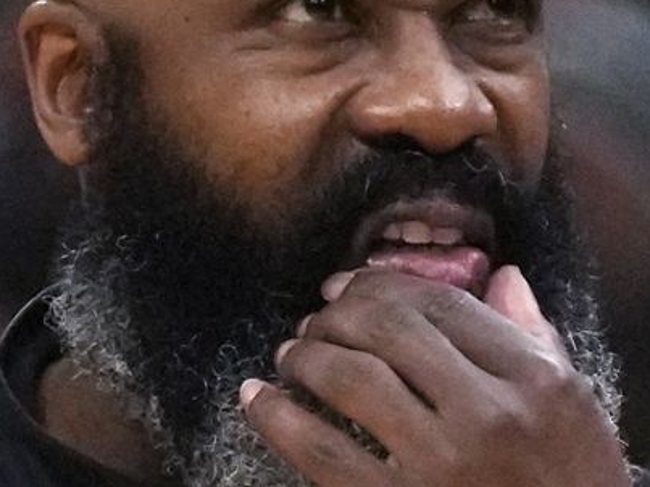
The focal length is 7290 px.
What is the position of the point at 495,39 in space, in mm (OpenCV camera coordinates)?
(127, -151, 5394)

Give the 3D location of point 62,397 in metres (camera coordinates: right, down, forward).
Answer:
(-0.21, 0.12, 5.74)

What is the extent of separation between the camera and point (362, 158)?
5.22 meters

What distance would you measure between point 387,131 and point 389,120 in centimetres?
1

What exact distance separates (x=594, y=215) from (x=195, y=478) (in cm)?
487

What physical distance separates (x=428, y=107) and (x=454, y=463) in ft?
1.36

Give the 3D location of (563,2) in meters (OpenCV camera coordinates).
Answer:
(0.45, -0.46, 13.86)

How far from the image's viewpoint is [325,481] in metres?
4.95

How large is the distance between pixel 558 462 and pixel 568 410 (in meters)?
0.04

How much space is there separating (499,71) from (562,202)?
0.59ft

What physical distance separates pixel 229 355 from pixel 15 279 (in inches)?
283

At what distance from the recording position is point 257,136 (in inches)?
209

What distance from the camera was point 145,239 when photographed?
5.54 meters

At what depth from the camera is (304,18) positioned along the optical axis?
5.29 m

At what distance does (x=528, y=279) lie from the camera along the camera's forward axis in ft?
17.6

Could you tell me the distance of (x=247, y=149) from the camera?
531 centimetres

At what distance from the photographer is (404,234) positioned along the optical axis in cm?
523

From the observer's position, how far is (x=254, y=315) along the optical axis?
5.33 m
